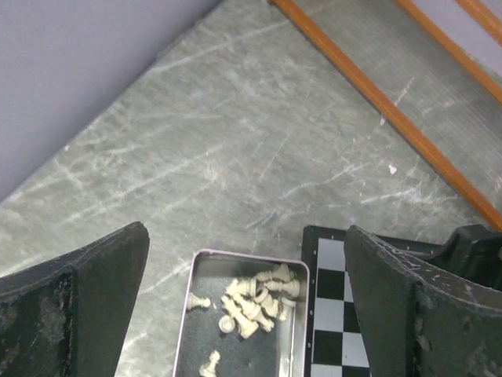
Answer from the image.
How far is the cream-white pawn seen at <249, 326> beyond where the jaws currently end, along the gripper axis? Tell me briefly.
About 0.028 m, forward only.
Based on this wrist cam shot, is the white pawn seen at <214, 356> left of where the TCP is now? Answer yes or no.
Yes.
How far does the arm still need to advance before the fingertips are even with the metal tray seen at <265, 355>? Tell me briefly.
About 0.007 m, forward only.
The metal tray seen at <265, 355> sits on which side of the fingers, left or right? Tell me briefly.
Right, as far as I can tell.
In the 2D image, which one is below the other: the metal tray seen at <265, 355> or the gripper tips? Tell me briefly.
The metal tray seen at <265, 355> appears below the gripper tips in the 2D image.
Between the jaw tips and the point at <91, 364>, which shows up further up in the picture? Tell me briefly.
In the picture, the jaw tips appear further up.
